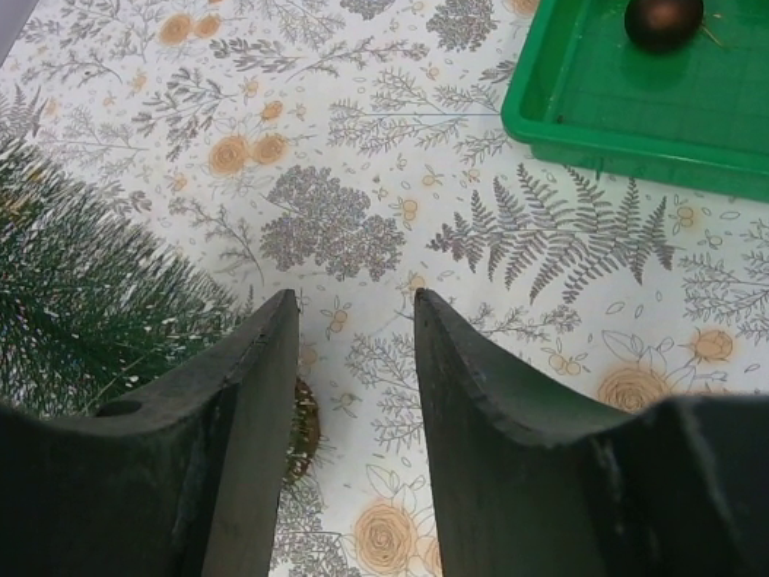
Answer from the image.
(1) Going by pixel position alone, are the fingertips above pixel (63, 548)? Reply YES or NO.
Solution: YES.
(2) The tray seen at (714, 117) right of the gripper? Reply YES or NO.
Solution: YES.
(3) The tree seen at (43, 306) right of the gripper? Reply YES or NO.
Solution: NO.
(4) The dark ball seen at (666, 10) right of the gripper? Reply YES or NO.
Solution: YES.
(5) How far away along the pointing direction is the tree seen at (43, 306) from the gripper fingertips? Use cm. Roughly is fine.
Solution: 4
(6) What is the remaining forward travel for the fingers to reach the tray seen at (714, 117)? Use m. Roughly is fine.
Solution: 0.22
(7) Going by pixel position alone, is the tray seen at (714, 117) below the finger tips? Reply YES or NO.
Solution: NO.
